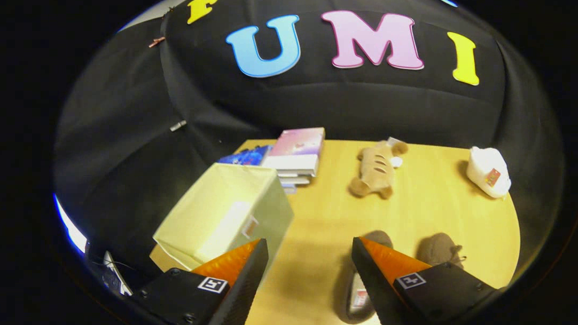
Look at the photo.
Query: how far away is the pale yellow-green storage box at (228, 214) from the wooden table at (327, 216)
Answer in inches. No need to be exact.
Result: 12 in.
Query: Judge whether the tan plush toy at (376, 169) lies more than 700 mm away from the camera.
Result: Nope.
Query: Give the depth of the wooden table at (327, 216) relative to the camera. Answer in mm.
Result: 417 mm.
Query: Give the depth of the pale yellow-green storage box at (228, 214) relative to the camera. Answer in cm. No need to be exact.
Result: 50 cm.
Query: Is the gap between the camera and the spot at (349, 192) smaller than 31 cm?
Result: Nope.
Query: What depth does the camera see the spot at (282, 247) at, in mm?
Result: 371 mm.
